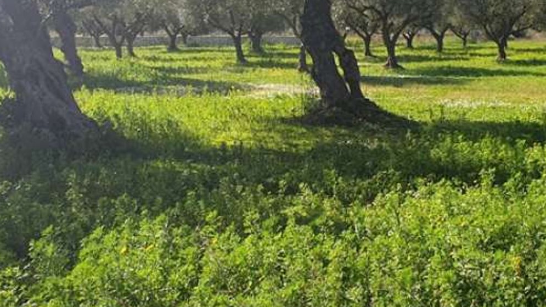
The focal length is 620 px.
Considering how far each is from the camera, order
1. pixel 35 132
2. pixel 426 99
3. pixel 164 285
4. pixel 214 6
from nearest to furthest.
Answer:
1. pixel 164 285
2. pixel 35 132
3. pixel 426 99
4. pixel 214 6

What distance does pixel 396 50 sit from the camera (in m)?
69.3

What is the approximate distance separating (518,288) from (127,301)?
3913 millimetres

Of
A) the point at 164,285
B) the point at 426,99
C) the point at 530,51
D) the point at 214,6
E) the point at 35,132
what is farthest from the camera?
the point at 530,51

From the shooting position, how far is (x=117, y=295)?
6605 millimetres

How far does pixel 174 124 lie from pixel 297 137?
3.51m

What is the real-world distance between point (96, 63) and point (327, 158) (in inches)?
1366

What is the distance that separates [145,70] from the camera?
1531 inches

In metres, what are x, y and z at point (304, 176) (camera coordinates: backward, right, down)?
(-11.94, 0.63, 0.44)

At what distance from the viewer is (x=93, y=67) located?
4140 cm

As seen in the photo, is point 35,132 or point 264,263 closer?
point 264,263

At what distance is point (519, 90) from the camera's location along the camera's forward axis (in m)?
28.5

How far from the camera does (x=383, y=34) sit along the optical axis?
159 ft

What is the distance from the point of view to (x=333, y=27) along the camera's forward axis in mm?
20395

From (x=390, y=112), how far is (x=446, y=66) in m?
28.1

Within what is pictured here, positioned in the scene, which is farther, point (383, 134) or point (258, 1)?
point (258, 1)

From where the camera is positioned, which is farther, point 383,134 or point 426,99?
point 426,99

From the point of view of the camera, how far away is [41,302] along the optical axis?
6.98 meters

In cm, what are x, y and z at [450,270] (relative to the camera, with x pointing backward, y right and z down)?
(-596, 176, 116)

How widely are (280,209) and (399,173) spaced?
8.99 feet

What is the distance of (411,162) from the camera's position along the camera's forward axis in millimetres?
12301

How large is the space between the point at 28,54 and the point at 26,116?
1.60m

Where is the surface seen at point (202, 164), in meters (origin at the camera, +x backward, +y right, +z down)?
(-13.53, -1.47, 0.23)
